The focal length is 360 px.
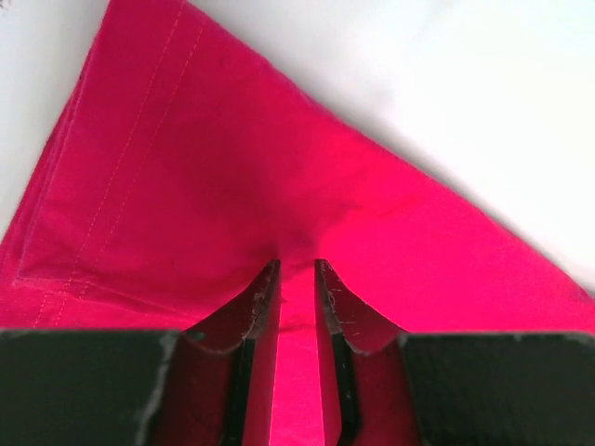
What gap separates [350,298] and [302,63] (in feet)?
0.26

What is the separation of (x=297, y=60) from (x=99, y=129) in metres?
0.07

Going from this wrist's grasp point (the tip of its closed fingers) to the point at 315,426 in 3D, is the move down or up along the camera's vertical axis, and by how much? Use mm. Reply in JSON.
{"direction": "down", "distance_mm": 96}

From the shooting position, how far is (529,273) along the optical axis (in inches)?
7.25

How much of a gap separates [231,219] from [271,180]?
2.1 cm

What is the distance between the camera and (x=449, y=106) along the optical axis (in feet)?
0.47

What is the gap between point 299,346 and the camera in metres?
0.17

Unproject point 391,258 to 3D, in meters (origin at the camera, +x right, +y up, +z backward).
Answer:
(0.041, -0.017, -0.161)

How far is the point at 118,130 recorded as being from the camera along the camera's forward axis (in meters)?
0.11

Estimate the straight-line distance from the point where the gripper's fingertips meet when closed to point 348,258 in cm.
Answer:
2.4

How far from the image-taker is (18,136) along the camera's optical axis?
109mm

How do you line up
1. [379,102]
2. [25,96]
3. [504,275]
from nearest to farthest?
[25,96] < [379,102] < [504,275]

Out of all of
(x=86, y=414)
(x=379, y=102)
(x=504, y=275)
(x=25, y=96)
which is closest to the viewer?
(x=86, y=414)

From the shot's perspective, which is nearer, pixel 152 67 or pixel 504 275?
pixel 152 67

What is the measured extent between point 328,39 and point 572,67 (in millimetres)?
110

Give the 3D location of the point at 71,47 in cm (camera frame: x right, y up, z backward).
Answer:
(-6.6, 4.9, -10.4)

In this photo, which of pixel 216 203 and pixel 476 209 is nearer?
pixel 216 203

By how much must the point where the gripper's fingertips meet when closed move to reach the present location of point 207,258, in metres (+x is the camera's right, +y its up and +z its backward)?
(-0.033, 0.003, 0.009)

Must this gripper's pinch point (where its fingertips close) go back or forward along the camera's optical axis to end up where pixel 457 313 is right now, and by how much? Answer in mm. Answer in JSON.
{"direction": "forward", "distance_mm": 37}

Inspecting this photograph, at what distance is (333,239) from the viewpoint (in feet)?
0.49

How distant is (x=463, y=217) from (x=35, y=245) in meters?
0.17

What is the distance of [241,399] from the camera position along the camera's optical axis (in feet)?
0.19

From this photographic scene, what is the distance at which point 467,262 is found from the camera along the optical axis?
6.74 inches

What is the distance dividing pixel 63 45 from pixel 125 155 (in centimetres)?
3.4

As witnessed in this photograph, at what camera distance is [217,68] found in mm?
115

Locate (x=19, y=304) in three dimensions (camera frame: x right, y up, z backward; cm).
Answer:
(-9.8, -3.0, -12.7)
